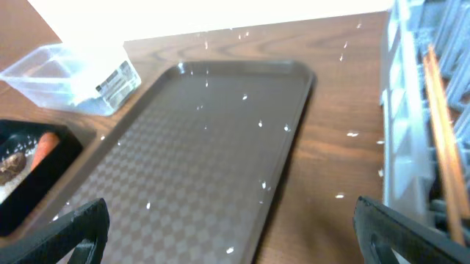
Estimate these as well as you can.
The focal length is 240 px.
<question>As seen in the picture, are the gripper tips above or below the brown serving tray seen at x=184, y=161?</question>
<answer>Below.</answer>
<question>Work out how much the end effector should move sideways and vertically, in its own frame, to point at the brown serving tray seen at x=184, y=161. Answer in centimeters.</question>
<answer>Left 7 cm; down 10 cm.</answer>
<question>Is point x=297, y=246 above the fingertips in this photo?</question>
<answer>No.</answer>
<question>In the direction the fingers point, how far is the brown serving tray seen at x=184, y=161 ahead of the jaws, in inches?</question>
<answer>~8 in.</answer>
